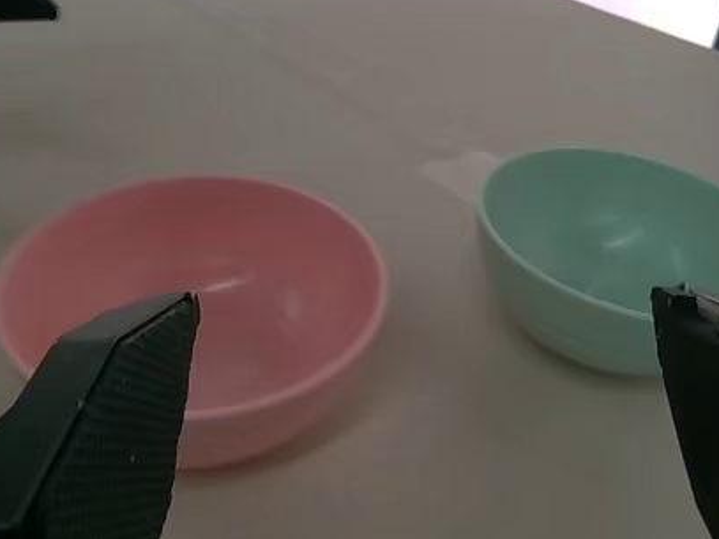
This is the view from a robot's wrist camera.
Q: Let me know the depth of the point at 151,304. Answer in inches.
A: ~3.6 inches
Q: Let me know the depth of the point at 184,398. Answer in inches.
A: ~3.8 inches
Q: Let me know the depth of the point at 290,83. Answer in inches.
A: ~19.8 inches
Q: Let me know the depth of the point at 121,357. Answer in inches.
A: ~2.9 inches
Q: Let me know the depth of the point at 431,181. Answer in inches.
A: ~16.1 inches
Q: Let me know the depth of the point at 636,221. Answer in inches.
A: ~13.3 inches
